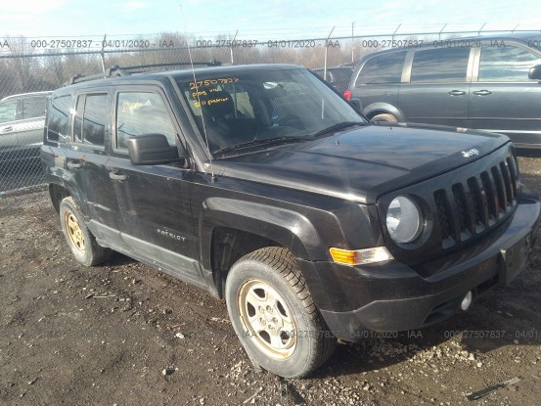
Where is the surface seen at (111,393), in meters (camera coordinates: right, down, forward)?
(-1.03, 1.23, 3.08)

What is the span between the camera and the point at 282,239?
104 inches

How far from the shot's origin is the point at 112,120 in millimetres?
4069

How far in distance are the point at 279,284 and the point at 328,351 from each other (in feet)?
1.66

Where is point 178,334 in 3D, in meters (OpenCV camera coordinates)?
(-0.71, 1.02, 3.70)

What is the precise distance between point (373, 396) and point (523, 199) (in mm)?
1765

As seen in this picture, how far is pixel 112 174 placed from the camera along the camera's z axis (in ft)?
12.9

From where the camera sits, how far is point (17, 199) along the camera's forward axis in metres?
8.79

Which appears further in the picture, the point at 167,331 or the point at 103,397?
the point at 167,331

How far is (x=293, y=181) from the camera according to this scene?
268 centimetres

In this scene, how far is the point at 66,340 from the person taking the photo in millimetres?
3804

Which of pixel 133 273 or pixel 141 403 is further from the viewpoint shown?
pixel 133 273

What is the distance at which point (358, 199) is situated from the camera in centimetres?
243

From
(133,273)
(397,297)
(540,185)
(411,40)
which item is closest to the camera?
(397,297)

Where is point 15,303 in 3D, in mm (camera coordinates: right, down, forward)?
(-2436, 962, 4572)

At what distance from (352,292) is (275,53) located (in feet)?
47.2

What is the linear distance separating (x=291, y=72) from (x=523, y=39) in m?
4.97

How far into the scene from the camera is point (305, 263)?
257cm

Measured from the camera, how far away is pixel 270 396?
287cm

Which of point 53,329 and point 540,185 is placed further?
point 540,185

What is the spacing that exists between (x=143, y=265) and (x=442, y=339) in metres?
3.19

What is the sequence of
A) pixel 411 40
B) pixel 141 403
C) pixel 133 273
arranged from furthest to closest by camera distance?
pixel 411 40, pixel 133 273, pixel 141 403

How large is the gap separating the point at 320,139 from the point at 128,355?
211cm
